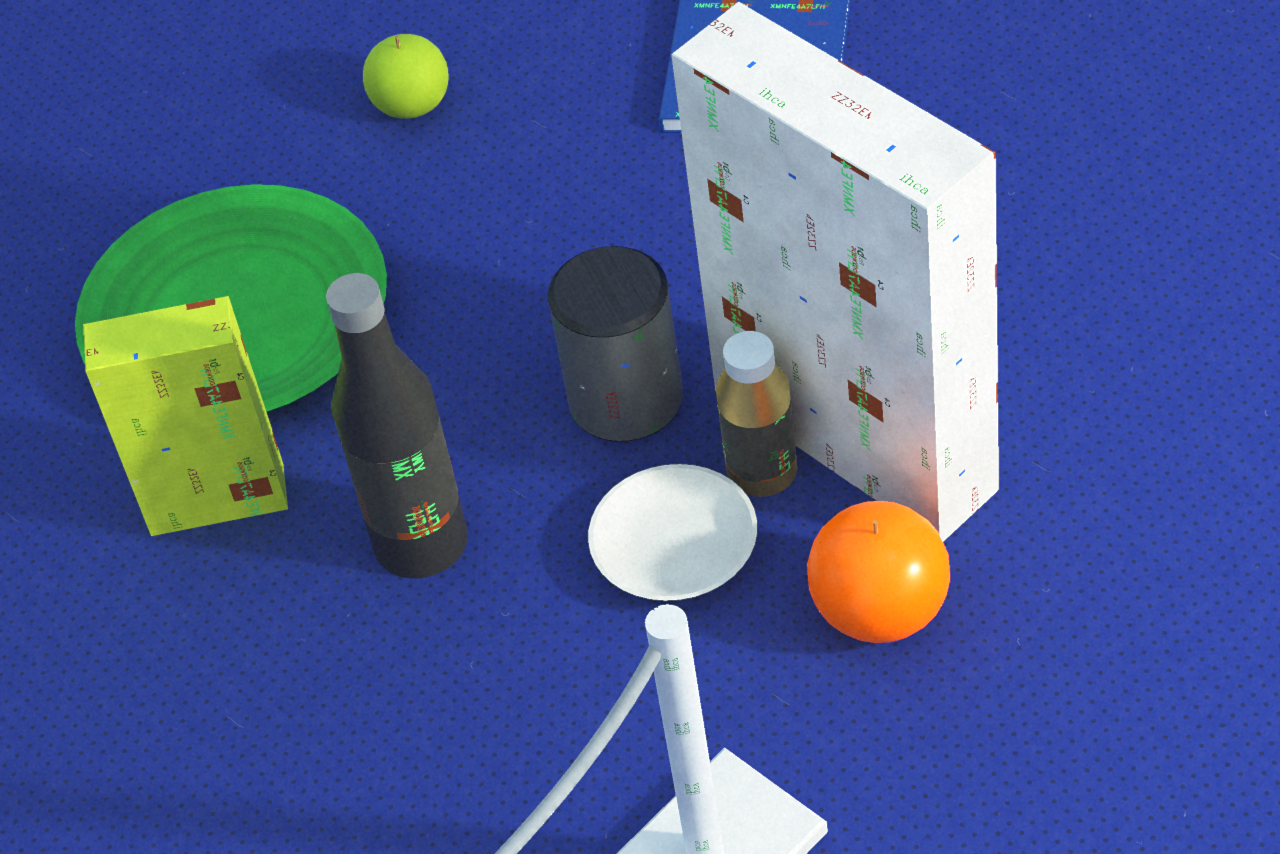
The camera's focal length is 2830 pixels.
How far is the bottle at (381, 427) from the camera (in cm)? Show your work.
True size ≈ 5.9 cm
Opposite edges: (340, 439), (437, 411)
Size in pixels = sqrt((437 - 340)^2 + (439 - 411)^2) = 101 px
Depth = focal length * true size / size in pixels = 2830 * 5.9 / 101 = 165.3 cm
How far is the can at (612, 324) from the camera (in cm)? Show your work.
True size ≈ 12.6 cm
Opposite edges: (600, 247), (632, 440)
Size in pixels = sqrt((632 - 600)^2 + (440 - 247)^2) = 196 px
Depth = focal length * true size / size in pixels = 2830 * 12.6 / 196 = 181.9 cm
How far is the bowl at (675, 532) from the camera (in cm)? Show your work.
True size ≈ 10.2 cm
Opposite edges: (589, 532), (756, 532)
Size in pixels = 756 - 589 = 167 px
Depth = focal length * true size / size in pixels = 2830 * 10.2 / 167 = 172.9 cm
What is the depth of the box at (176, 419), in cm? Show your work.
True size ≈ 9.3 cm
Opposite edges: (113, 440), (259, 392)
Size in pixels = sqrt((259 - 113)^2 + (440 - 392)^2) = 154 px
Depth = focal length * true size / size in pixels = 2830 * 9.3 / 154 = 170.9 cm
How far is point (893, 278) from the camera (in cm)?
155.6
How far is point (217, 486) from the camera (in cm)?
175.6
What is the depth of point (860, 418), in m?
1.687
